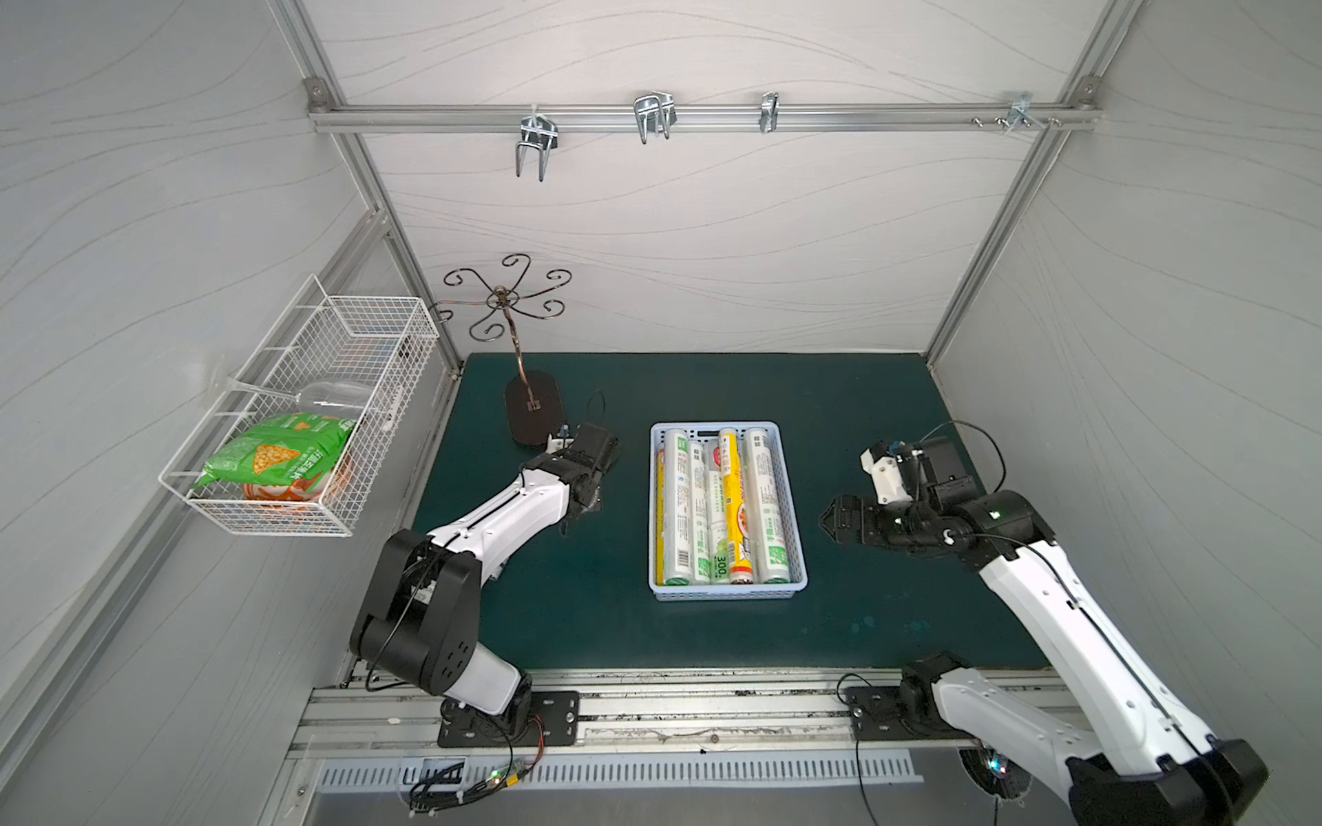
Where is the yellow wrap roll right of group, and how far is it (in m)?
(659, 453), 1.019 m
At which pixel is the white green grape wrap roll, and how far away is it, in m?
(701, 456), 1.008 m
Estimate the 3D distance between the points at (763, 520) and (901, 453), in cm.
32.7
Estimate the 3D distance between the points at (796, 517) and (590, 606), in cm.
38.7
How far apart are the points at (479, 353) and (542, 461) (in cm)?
67.5
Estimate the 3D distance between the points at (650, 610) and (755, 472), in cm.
30.6
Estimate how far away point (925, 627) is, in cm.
83.9
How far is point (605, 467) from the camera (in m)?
0.754
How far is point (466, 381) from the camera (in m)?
1.184
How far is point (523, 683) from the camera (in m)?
0.664
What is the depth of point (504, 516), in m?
0.534
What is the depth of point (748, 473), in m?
0.958
